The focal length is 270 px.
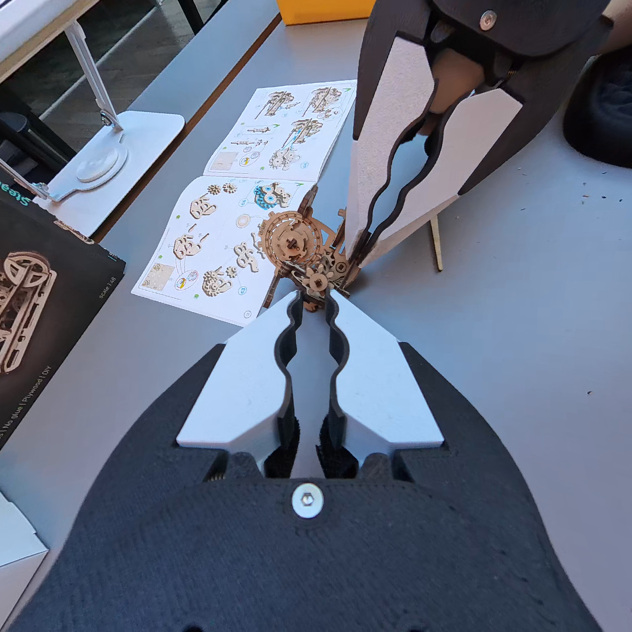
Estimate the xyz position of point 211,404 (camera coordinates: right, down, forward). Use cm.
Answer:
(-2.9, 2.5, 7.3)

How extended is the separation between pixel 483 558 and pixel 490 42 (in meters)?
0.173

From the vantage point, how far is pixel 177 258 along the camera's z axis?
25.6 cm

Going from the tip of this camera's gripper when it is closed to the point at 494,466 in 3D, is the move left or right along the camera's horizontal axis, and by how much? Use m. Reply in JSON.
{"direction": "right", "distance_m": 0.040}

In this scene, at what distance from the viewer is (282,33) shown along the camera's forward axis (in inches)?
15.37

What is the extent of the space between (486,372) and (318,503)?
0.144 meters

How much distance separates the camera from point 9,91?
41.73 inches

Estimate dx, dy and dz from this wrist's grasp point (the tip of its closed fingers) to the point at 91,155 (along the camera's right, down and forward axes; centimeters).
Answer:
(-31.1, -20.8, 21.6)

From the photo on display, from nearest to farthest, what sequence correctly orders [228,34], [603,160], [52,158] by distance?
[603,160] → [228,34] → [52,158]

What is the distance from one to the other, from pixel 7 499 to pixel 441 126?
14.88 inches

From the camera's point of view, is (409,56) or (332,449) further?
(332,449)

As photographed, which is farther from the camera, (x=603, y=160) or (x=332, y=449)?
(x=603, y=160)

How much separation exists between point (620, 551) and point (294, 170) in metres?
0.326

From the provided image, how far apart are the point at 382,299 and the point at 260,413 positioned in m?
0.140

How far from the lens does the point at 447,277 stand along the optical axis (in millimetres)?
184

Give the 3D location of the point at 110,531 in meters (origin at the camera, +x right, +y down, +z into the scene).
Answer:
(-0.039, 0.040, 0.050)

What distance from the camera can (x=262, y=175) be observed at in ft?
0.893

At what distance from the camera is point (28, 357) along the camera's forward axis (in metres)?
0.217

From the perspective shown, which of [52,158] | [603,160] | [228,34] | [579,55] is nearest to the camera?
[579,55]

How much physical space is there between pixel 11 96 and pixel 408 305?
1.791 meters

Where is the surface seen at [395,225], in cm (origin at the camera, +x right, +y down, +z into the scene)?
(4.4, -5.0, 14.7)

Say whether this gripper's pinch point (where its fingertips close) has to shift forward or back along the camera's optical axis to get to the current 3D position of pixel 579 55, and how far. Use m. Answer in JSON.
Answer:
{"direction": "back", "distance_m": 0.045}

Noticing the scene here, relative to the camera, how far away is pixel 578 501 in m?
0.125

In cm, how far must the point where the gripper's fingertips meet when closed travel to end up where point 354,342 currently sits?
6.4

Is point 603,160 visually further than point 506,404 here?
Yes

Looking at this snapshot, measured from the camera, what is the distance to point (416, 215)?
14.3cm

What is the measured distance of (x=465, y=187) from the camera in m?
0.134
